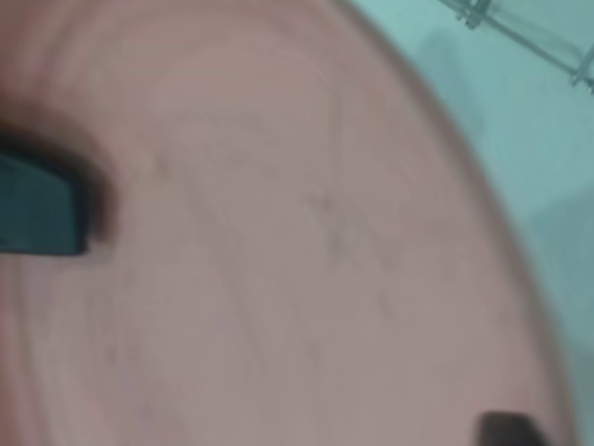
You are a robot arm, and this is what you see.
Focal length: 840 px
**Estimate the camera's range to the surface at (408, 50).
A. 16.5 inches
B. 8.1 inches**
A

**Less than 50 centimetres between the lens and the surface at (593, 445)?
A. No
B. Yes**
B

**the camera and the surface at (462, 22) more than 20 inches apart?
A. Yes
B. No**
B

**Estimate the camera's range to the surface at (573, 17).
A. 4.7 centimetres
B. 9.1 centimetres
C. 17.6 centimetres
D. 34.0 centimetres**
D

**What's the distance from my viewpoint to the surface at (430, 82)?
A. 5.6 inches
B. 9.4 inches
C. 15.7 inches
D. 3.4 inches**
C

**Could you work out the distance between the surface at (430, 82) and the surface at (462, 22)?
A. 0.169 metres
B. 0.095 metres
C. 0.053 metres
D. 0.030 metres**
D

